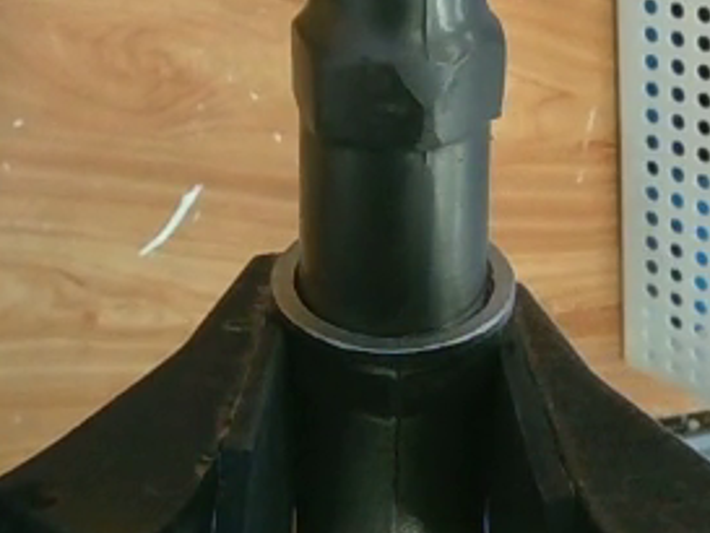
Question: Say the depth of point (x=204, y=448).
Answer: Depth: 8.8 cm.

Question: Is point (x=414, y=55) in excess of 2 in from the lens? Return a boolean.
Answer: True

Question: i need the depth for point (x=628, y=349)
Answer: Around 66.5 cm.

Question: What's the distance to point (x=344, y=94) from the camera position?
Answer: Somewhere near 10.7 cm.

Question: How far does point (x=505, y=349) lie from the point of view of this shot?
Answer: It's roughly 11.5 cm from the lens.

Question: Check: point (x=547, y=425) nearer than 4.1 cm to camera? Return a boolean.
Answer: False

